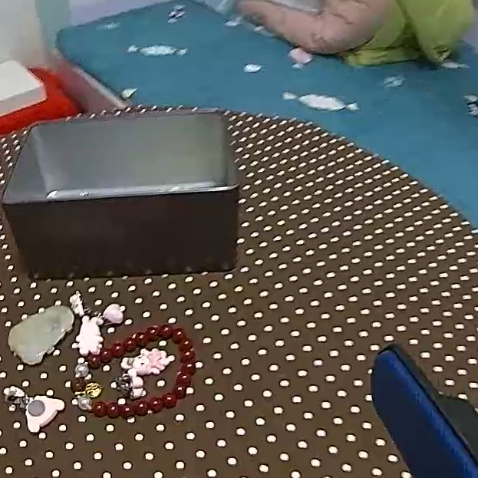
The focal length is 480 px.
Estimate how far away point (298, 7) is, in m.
1.28
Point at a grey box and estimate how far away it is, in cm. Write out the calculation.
Location: (127, 192)
Endpoints: (1, 200), (237, 189)
Size in the image = √((237 - 1)² + (200 - 189)²) = 236 px
Actual size ≈ 14.1 cm
Depth = focal length × actual size / size in the image = 480 × 14.1 / 236 = 28.7 cm
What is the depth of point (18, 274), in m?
0.32
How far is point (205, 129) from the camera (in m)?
0.34
